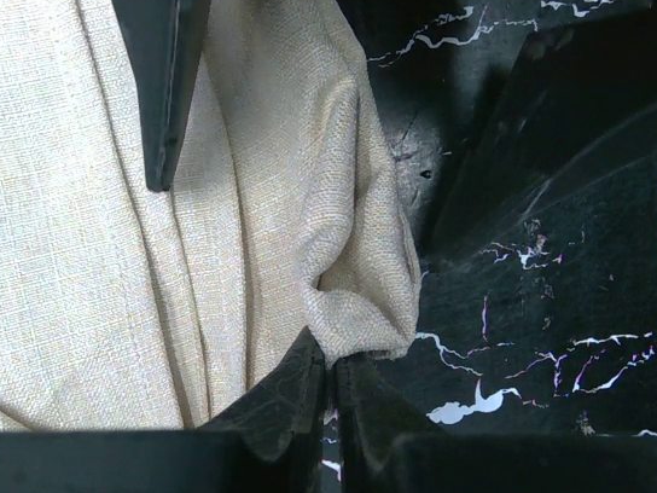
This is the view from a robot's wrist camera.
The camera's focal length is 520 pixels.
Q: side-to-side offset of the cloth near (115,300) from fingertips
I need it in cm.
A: I'd say 7 cm left.
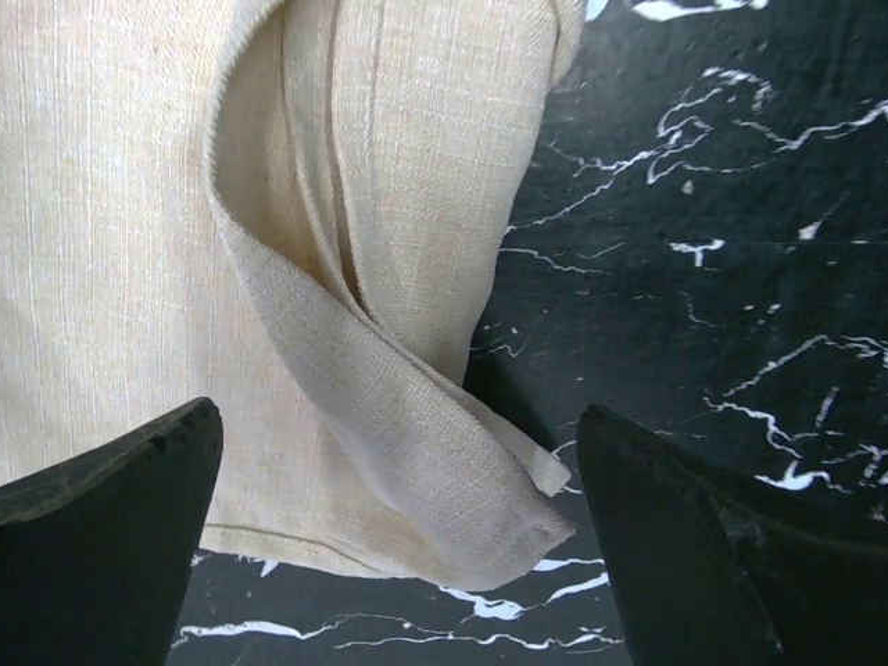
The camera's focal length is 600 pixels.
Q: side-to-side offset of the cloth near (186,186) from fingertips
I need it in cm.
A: I'd say 6 cm left.
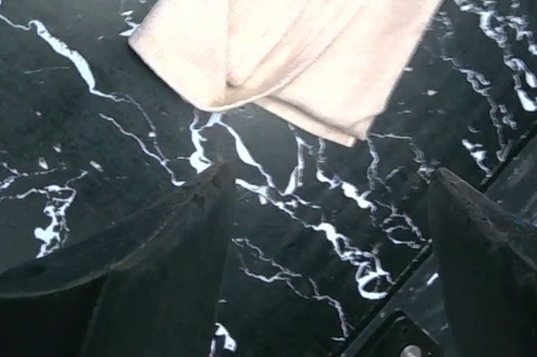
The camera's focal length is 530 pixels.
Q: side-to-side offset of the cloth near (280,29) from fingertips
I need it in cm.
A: I'd say 3 cm left.
